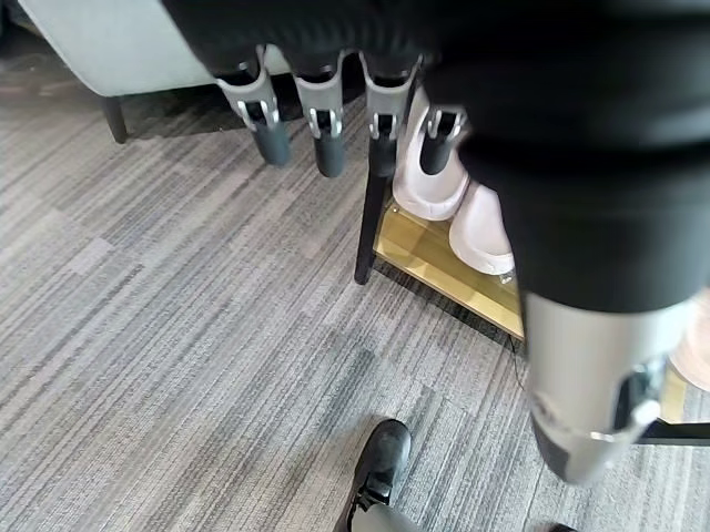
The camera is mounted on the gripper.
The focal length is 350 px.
Verify: the spot at pixel [64, 476] has smaller depth from the camera than the spot at pixel [232, 28]. Return a boolean.
Answer: False
When you look at this picture and think about how far things are from the camera, which would you say is nearer, the spot at pixel [247, 206] or the spot at pixel [275, 386]?
Answer: The spot at pixel [275, 386]
I need to know which is nearer the camera, the spot at pixel [93, 426] or the spot at pixel [621, 368].
Answer: The spot at pixel [621, 368]
